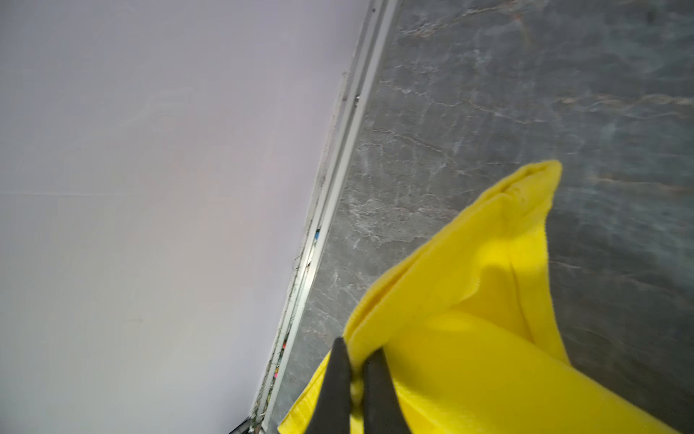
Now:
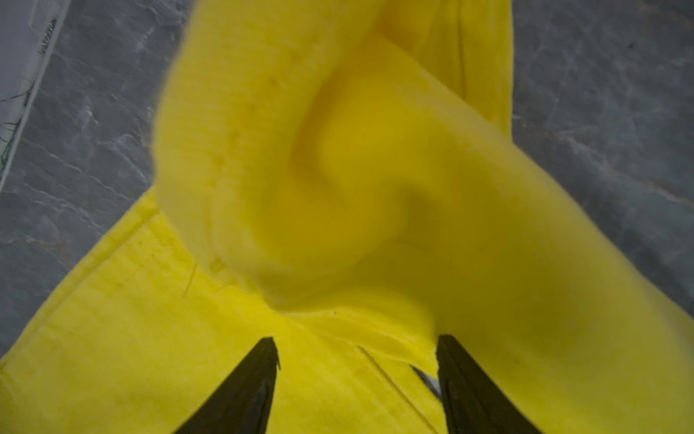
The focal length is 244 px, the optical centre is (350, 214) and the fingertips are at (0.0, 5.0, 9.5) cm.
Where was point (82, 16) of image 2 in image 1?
[333, 237]
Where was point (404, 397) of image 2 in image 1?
out of view
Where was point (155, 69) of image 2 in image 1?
[361, 255]
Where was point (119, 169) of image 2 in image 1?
[348, 300]
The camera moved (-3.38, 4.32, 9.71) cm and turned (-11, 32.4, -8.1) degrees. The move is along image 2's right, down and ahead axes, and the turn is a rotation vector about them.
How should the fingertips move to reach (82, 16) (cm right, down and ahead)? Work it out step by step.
Match in image 1: (333, 237)
Lens distortion: small, but non-square pixels can throw off triangulation
Depth ≈ 10.1 cm
Right of the camera ≈ -11.1 cm
Down from the camera ≈ -7.7 cm
From the fingertips = (right, down, depth) - fingertips = (-11.1, -7.7, 10.1) - (0.0, 5.0, 9.5) = (-11.1, -12.7, 0.6) cm
Between the fingers? no
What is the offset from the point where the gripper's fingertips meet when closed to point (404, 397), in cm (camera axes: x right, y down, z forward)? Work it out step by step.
Match in image 1: out of view, so can't triangulate
Depth ≈ 11.7 cm
Right of the camera ≈ 2.6 cm
Down from the camera ≈ 8.2 cm
From the fingertips = (right, down, depth) - fingertips = (2.6, 8.2, 11.7) - (0.0, 5.0, 9.5) = (2.6, 3.2, 2.2) cm
Between the fingers? no
